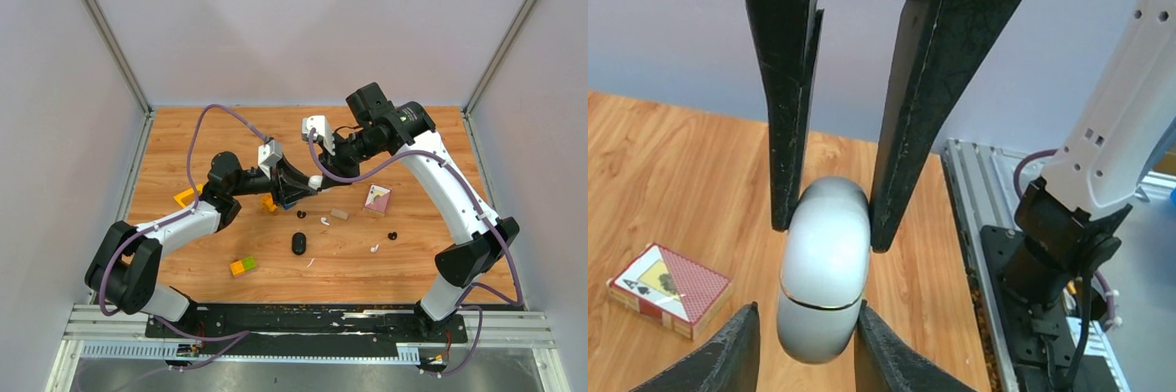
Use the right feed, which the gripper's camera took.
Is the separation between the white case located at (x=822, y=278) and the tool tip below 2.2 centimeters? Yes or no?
No
